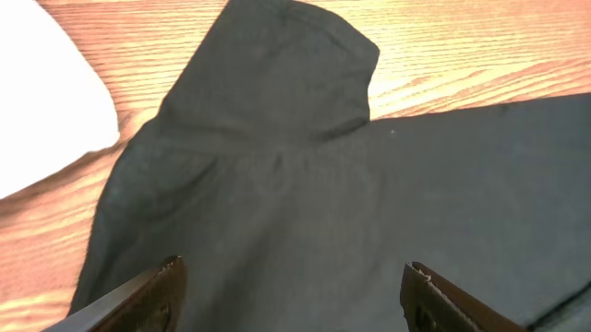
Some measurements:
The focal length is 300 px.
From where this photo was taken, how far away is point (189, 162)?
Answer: 9.5 inches, roughly.
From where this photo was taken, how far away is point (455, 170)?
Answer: 11.8 inches, roughly.
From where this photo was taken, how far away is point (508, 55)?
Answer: 12.9 inches, roughly.
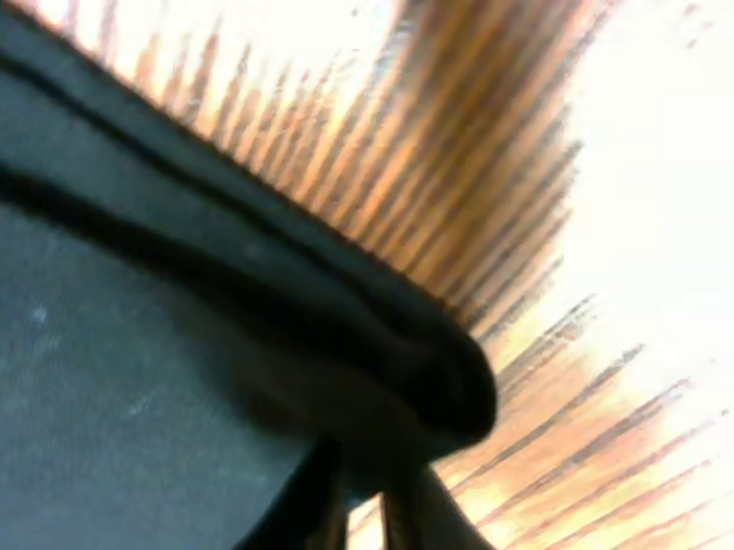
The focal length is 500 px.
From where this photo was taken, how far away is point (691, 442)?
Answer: 3.4 inches, roughly.
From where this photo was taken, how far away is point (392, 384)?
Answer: 3.2 inches, roughly.
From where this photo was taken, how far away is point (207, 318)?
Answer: 3.1 inches, roughly.
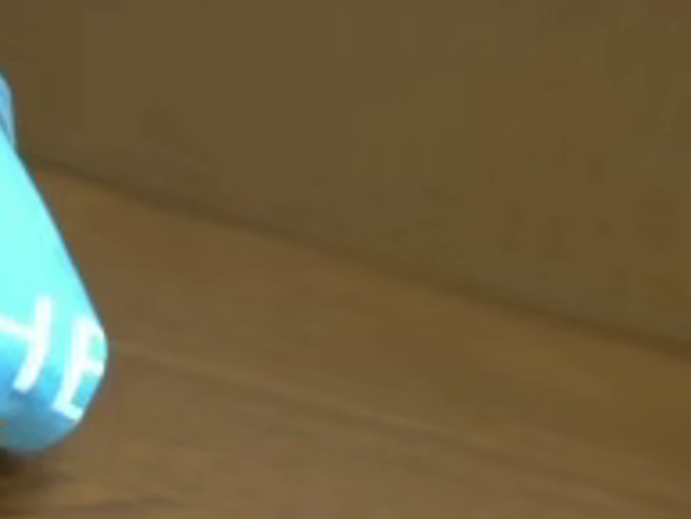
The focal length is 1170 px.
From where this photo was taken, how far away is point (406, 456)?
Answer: 18.9 inches, roughly.
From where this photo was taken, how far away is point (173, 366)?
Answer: 18.7 inches, roughly.
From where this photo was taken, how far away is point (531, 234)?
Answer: 25.4 inches, roughly.
